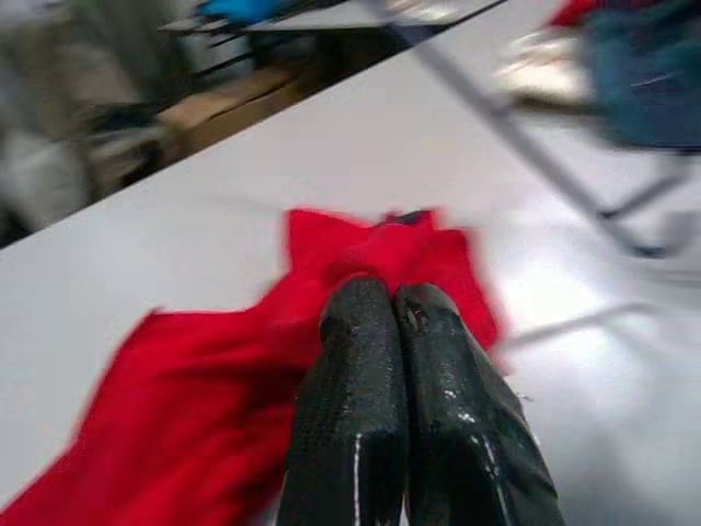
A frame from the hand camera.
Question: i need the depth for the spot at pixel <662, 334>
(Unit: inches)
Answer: Looks like 9.4 inches.

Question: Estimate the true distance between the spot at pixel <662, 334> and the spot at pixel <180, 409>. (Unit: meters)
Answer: Around 0.260 meters, point to point.

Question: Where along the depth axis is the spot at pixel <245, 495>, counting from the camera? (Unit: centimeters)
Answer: It's 20.8 centimeters away.

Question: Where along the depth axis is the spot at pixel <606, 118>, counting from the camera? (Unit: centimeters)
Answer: About 41.7 centimeters from the camera.

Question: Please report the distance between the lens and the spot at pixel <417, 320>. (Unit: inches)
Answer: 3.0 inches, roughly.

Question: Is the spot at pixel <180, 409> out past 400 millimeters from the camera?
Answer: No

